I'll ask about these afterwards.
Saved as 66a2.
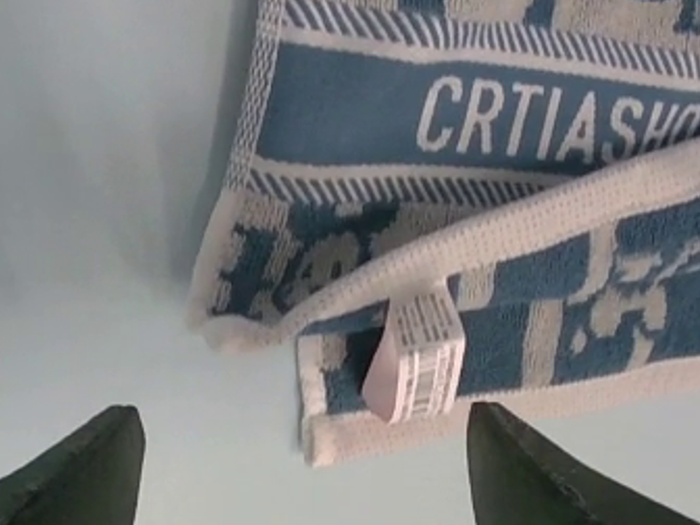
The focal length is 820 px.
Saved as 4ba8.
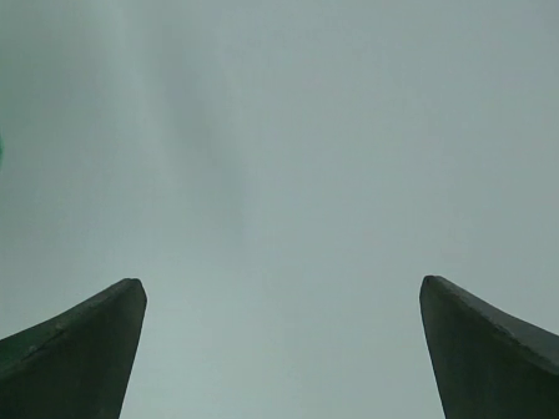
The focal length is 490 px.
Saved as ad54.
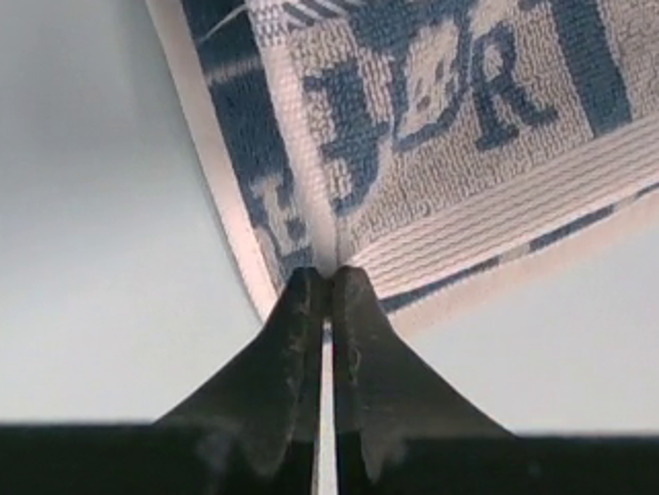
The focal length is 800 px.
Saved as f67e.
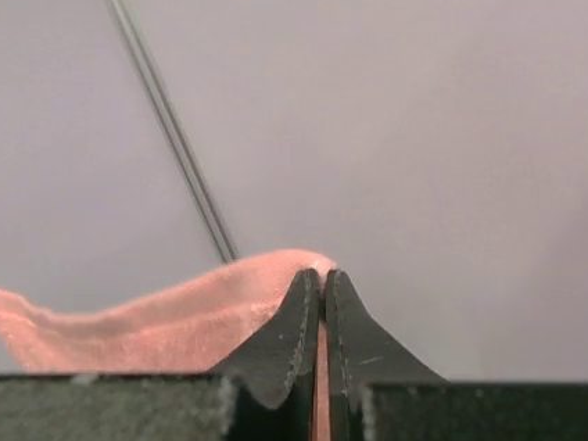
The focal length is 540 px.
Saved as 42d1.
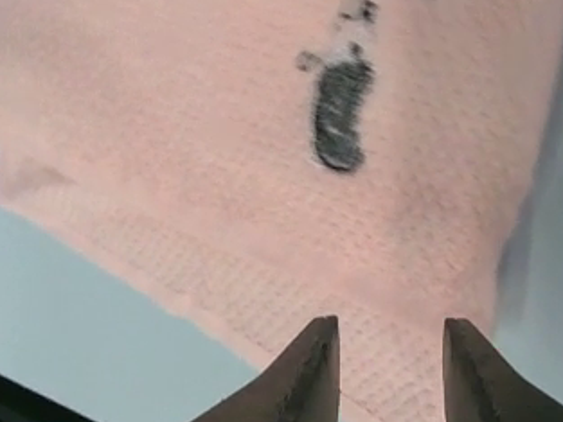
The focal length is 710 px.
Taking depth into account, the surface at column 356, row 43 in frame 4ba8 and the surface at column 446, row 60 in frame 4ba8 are 7.4 cm apart.
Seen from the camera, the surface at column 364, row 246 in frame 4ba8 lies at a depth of 34.3 cm.
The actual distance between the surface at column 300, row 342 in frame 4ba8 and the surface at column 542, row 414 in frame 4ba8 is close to 26.1 cm.
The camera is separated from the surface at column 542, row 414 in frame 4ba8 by 7.9 cm.
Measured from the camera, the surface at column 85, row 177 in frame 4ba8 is 28.5 cm away.
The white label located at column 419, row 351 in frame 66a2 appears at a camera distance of 19.2 cm.
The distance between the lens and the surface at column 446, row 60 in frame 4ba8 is 36.2 cm.
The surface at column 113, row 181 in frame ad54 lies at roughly 16.9 cm from the camera.
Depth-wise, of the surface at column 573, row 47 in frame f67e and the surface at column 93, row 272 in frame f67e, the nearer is the surface at column 573, row 47 in frame f67e.
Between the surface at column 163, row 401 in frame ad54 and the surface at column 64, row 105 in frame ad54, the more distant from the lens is the surface at column 163, row 401 in frame ad54.
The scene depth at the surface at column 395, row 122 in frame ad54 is 15.7 cm.
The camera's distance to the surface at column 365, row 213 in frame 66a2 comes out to 19.1 cm.
